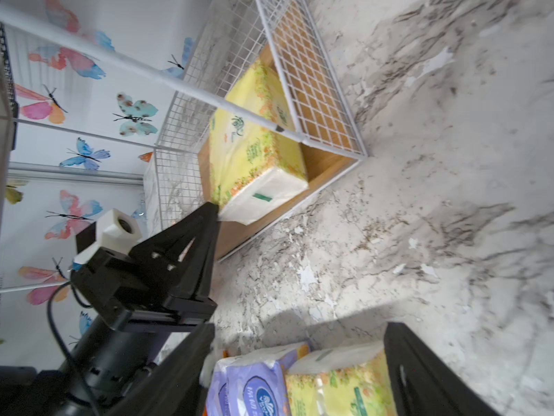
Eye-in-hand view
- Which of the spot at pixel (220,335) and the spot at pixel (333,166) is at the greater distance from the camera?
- the spot at pixel (220,335)
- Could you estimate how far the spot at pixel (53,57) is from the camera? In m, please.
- 0.498 metres
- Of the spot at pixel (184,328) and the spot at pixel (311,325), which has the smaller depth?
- the spot at pixel (184,328)
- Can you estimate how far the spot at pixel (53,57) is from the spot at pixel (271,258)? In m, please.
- 0.591 metres
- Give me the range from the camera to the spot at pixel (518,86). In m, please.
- 0.124 metres
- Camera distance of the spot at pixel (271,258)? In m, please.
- 0.293 metres
